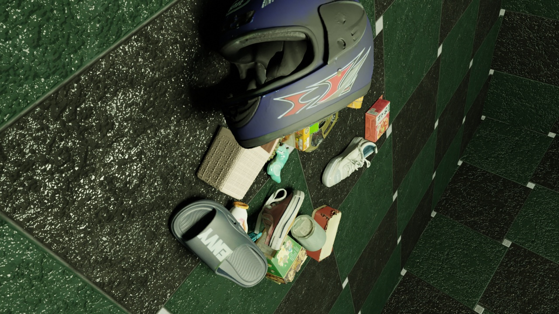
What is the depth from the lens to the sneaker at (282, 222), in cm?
101.0
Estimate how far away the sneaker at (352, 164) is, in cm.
127.7
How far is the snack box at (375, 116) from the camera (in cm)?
139.8
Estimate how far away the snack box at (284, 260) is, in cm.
105.4
